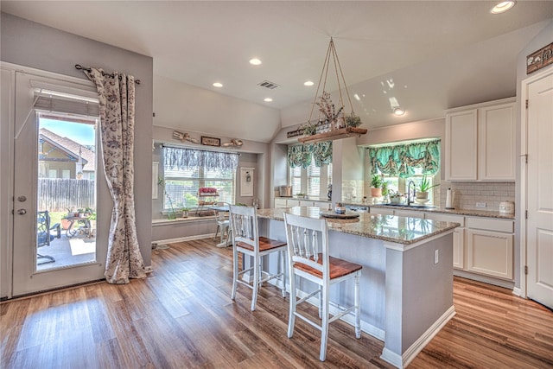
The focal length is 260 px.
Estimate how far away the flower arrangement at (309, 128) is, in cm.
308.2
